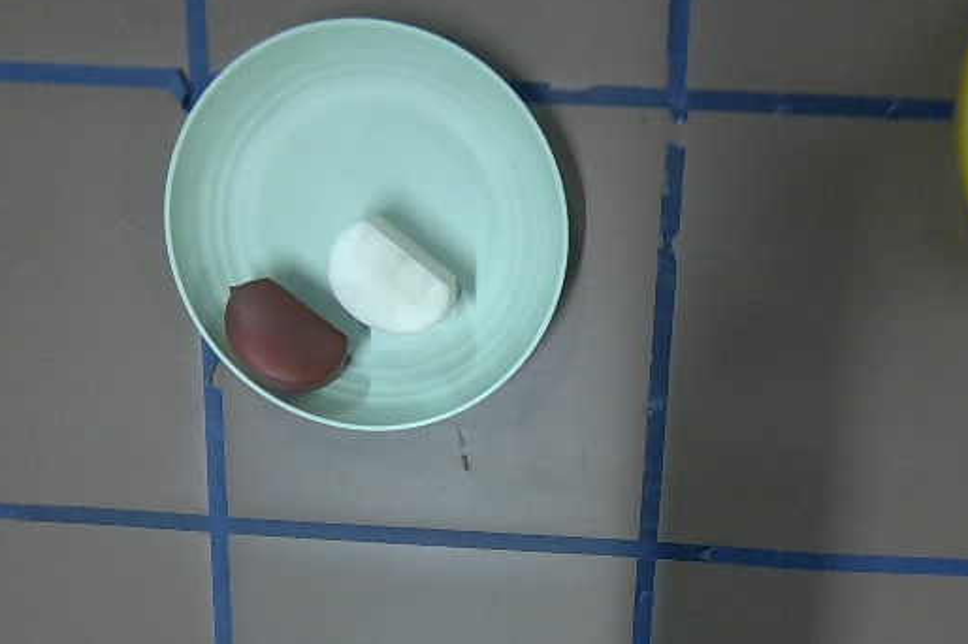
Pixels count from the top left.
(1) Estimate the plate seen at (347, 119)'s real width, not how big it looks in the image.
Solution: 7.7in wide.
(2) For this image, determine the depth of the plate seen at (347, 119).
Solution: The depth is 17.2in.
